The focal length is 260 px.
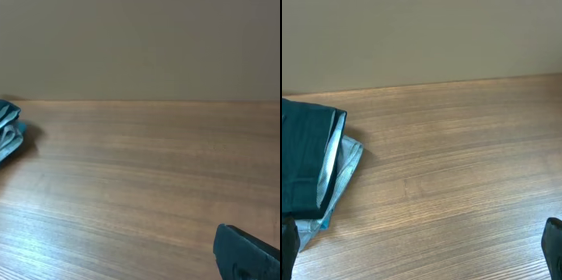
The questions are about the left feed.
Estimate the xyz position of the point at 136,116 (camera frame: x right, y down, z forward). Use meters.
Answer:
(-0.013, -0.063, 0.708)

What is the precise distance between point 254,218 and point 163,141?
24.3cm

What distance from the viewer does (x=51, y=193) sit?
0.57 m

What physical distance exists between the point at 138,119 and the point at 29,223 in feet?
1.21

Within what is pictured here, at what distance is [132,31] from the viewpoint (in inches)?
23.28

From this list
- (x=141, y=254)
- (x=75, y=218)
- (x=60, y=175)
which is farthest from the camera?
(x=60, y=175)

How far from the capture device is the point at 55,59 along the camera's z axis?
27.14 inches

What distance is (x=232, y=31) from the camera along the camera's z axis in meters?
0.56

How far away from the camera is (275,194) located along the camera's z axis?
0.51 m

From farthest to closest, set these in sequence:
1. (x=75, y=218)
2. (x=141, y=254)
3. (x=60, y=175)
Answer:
(x=60, y=175) > (x=75, y=218) > (x=141, y=254)

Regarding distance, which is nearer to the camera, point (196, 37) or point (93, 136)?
point (196, 37)

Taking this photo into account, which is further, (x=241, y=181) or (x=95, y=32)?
(x=95, y=32)

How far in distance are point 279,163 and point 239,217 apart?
0.14 meters

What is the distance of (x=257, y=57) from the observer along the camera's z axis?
590mm

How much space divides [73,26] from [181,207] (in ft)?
1.54

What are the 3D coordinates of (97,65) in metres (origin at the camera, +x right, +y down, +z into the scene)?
(-0.112, -0.196, 0.679)

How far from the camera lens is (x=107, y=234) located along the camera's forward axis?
490 mm

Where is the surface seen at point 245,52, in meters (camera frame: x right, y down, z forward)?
(0.213, -0.181, 0.585)

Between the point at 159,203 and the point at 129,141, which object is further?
the point at 129,141

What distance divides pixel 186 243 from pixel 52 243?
0.25m

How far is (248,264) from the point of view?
0.272 ft

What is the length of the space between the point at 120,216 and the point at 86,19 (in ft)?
1.44

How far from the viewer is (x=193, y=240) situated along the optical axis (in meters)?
0.47
